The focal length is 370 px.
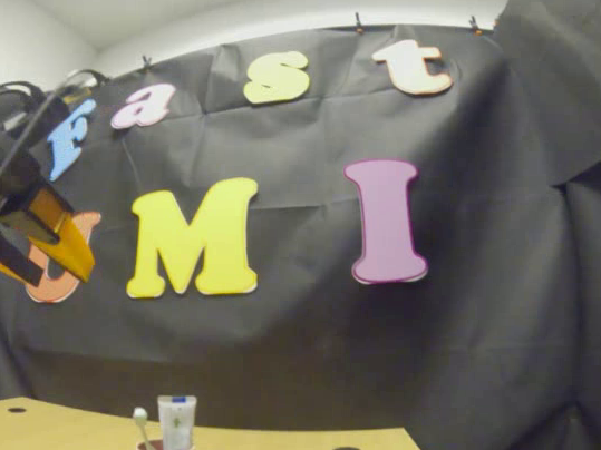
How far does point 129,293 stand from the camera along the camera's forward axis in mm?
843

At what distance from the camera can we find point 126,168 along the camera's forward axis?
1.05m

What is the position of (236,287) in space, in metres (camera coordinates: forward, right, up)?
(0.779, -0.143, -0.156)

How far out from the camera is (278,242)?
2.627 feet

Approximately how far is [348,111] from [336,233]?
0.42 m

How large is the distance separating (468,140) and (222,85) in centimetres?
79.3

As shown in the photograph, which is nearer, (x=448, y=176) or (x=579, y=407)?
(x=579, y=407)

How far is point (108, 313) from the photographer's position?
0.83 m

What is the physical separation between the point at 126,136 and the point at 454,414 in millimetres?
1339

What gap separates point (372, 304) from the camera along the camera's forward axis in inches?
27.40

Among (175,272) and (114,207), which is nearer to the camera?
(175,272)

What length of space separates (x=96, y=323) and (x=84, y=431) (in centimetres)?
33.6

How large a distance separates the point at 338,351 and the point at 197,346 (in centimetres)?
32.0

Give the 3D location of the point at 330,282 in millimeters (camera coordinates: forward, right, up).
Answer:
(725, 62, -133)

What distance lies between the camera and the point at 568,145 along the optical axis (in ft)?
2.10

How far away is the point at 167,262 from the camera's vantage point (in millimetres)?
858

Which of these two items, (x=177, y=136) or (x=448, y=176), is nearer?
(x=448, y=176)

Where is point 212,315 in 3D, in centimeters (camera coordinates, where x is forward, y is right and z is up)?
(76.5, -20.2, -22.6)

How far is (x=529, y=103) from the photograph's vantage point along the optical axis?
0.79 metres

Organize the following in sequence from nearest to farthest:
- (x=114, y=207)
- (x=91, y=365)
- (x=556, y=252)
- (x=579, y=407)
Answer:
(x=579, y=407) < (x=556, y=252) < (x=91, y=365) < (x=114, y=207)

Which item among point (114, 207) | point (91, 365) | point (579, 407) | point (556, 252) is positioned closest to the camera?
point (579, 407)

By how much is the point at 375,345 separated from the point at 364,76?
0.86m

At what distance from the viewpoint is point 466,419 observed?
0.55m
